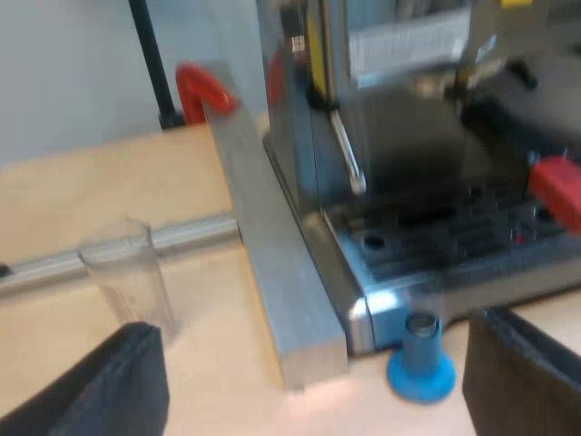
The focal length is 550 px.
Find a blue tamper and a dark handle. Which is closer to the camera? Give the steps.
Blue tamper: pixel (420, 359), depth ≈ 38.1 cm
Dark handle: pixel (504, 127), depth ≈ 32.4 cm
Depths: 32.4 < 38.1
Answer: dark handle
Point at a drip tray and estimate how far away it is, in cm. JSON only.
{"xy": [445, 236], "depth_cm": 45.5}
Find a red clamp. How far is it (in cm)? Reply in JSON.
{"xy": [204, 91], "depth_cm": 70.4}
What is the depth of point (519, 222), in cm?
46.0
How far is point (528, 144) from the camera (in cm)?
30.8
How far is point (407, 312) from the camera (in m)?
0.41
